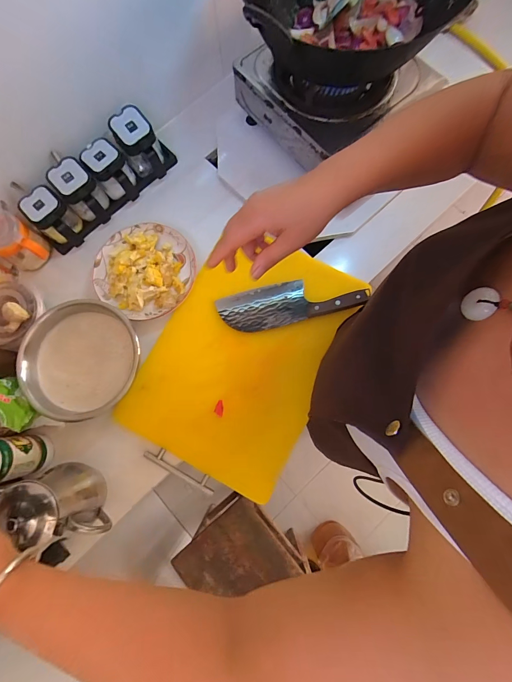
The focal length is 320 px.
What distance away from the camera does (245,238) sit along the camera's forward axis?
0.33m

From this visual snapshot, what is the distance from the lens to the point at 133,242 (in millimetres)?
662

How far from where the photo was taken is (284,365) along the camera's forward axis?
63.2 cm

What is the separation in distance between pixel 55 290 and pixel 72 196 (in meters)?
0.34

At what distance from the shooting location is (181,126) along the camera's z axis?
76.6 centimetres

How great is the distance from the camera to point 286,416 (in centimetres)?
60.1

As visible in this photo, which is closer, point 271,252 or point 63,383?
point 271,252

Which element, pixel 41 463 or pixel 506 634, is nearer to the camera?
pixel 506 634

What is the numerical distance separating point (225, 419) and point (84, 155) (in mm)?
596

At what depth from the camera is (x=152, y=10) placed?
601 millimetres

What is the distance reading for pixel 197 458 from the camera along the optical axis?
1.930 ft

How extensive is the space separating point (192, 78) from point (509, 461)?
0.89 metres

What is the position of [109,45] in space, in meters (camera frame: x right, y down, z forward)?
(-0.284, -0.572, 0.627)

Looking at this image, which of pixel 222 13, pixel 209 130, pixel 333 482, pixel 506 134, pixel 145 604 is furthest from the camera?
pixel 333 482

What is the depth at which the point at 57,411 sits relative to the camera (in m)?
0.56

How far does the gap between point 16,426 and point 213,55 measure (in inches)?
32.51

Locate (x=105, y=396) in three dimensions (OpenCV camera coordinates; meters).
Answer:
(-0.273, 0.101, 0.589)

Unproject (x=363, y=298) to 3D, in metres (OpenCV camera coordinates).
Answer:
(0.208, -0.083, 0.628)

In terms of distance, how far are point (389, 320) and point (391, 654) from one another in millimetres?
261

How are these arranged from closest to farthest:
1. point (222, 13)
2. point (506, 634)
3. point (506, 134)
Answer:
point (506, 634)
point (506, 134)
point (222, 13)

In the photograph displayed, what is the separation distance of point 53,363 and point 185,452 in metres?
0.29

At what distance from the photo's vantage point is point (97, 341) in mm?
606

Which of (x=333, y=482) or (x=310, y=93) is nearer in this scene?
(x=310, y=93)
